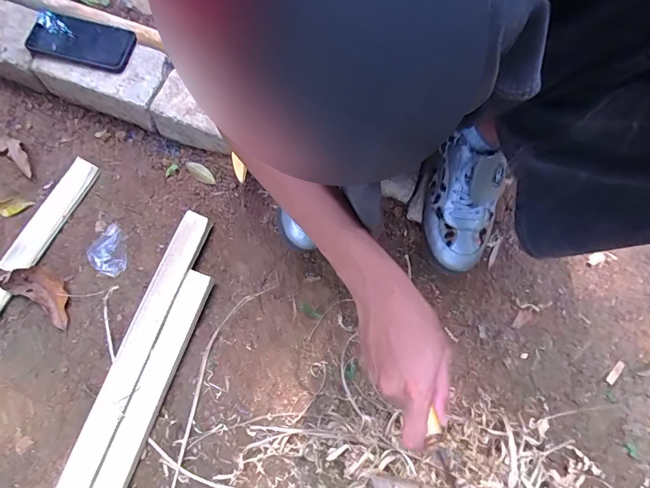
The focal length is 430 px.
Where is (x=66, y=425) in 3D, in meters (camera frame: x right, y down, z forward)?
(-0.362, 0.254, 0.574)

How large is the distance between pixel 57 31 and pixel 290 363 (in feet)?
2.116

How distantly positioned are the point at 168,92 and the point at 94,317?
366 mm

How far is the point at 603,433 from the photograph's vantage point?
0.615 metres

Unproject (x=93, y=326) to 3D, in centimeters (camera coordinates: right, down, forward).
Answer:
(-35.1, 12.5, 63.2)

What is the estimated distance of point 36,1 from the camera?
73.8 centimetres

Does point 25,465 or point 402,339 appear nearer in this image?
point 402,339

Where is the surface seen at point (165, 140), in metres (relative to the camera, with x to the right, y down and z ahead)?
(-0.271, -0.174, 0.727)

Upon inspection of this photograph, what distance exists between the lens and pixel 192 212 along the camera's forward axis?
0.667 metres

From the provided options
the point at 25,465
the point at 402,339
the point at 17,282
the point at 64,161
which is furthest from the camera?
the point at 64,161

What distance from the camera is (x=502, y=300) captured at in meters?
0.657

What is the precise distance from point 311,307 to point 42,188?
1.583ft

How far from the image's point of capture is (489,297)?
2.143 feet

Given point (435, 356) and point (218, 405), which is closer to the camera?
point (435, 356)

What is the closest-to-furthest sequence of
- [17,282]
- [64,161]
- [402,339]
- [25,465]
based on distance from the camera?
1. [402,339]
2. [25,465]
3. [17,282]
4. [64,161]

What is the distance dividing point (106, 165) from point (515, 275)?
0.683 meters

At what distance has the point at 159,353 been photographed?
595 millimetres

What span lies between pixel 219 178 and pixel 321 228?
0.370 metres

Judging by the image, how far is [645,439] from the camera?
0.610 meters

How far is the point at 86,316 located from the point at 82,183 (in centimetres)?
21.7

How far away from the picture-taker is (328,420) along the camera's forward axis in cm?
57.9

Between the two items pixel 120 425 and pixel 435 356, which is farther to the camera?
pixel 120 425

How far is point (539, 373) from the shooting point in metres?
0.628
